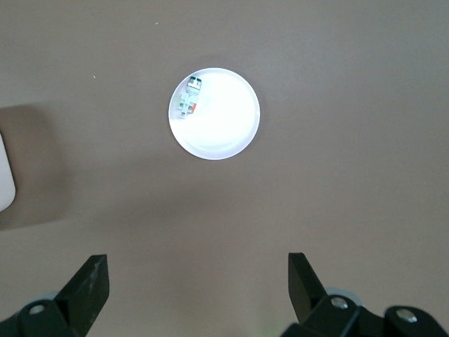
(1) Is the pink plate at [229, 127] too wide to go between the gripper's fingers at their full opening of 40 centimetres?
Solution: No.
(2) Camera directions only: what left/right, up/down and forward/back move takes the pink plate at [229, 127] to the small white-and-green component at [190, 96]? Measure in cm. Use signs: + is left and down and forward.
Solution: (7.7, -5.9, -3.5)
